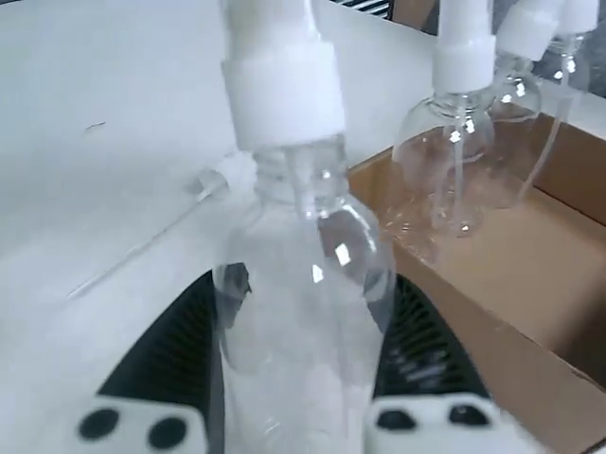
Question: The spot at pixel x=572, y=200 or the spot at pixel x=39, y=55: which one is nearer the camera?
Answer: spot at pixel x=572, y=200

Question: What is the depth value of the spot at pixel x=488, y=259 (millimetres)?
Answer: 252

Question: How far from the camera would you say the spot at pixel x=212, y=352 is (millimetres)?
Answer: 100

